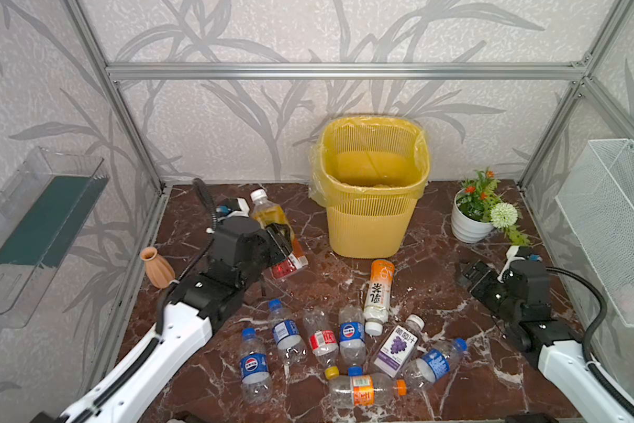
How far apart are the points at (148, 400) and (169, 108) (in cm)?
82.2
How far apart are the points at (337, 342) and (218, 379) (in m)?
0.275
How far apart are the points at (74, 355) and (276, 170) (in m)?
0.721
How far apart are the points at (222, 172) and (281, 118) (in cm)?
28.5
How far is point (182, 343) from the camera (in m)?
0.491
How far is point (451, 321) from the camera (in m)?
0.941
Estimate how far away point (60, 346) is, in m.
0.827
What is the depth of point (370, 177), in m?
1.076
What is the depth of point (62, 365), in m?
0.832
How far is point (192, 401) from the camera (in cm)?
82.2
